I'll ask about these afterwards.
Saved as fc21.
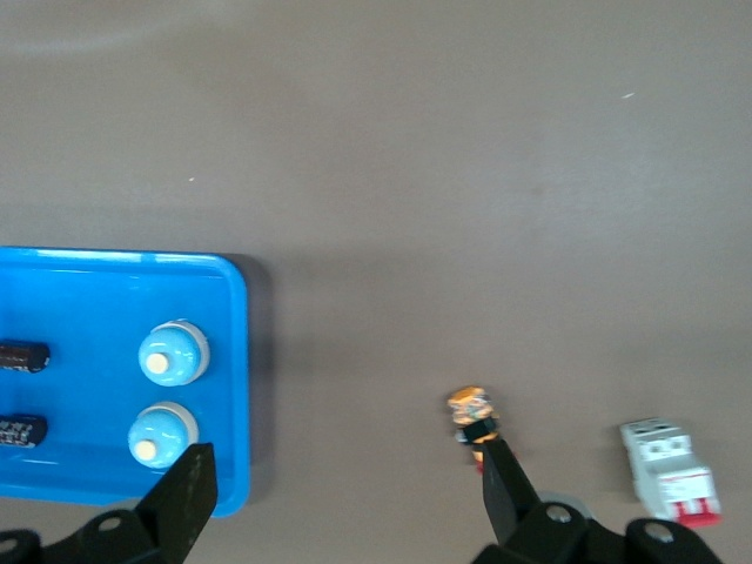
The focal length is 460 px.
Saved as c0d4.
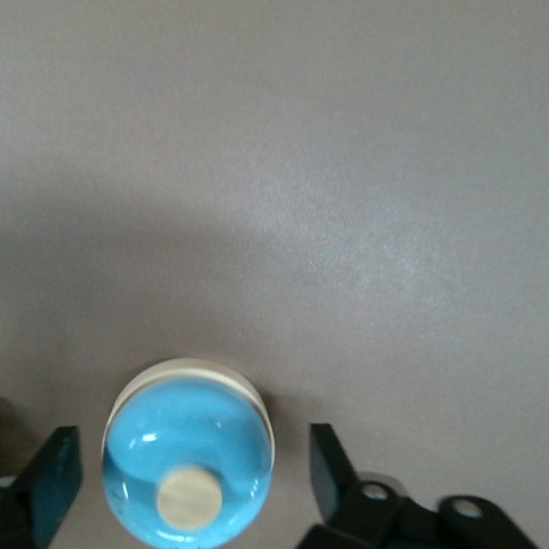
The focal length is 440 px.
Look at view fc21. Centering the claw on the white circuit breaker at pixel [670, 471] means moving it 24.8 centimeters right and 11.5 centimeters down.
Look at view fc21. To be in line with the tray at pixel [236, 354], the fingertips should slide 11.9 centimeters left.
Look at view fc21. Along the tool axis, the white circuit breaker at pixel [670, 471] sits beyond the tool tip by 18.6 centimeters.
